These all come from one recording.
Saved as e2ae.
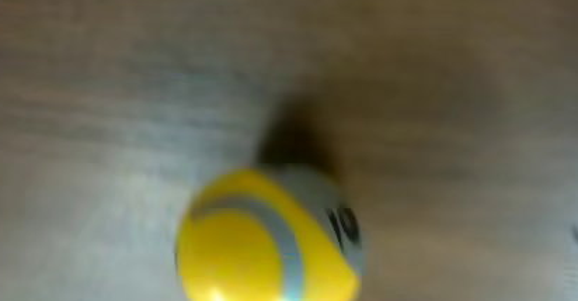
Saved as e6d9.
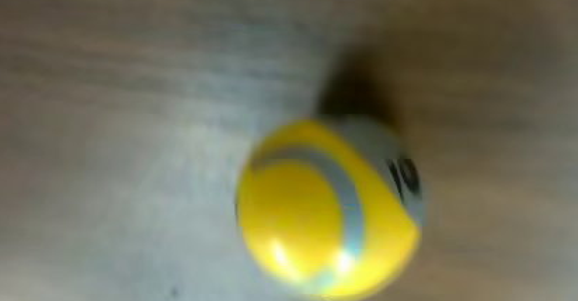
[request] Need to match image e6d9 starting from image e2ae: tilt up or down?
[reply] down
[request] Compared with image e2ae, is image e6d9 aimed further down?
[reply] yes
